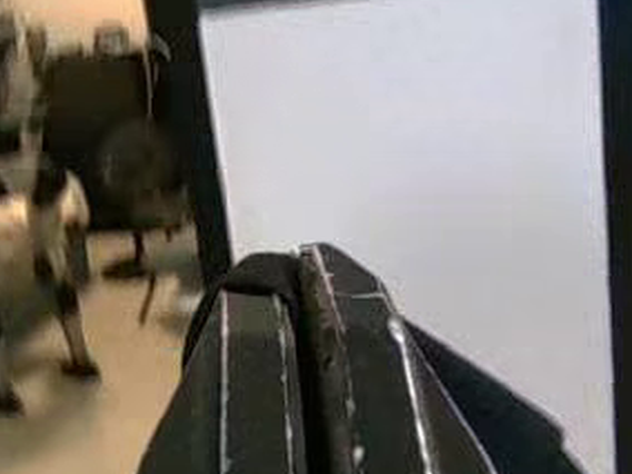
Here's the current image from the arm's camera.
Please verify whether the lens is less than 60 centimetres from the surface at (x=254, y=85).
no

Please verify whether the lens is less than 6 centimetres from the surface at (x=219, y=374).
no

Please verify whether the lens is less than 5.2 centimetres from the surface at (x=268, y=359).
no

Please verify whether the lens is less than 40 centimetres from the surface at (x=310, y=38).
no

Please verify whether the lens is less than 14 centimetres from the surface at (x=245, y=301).
yes

Please verify whether the lens is less than 20 centimetres from the surface at (x=566, y=463).
yes

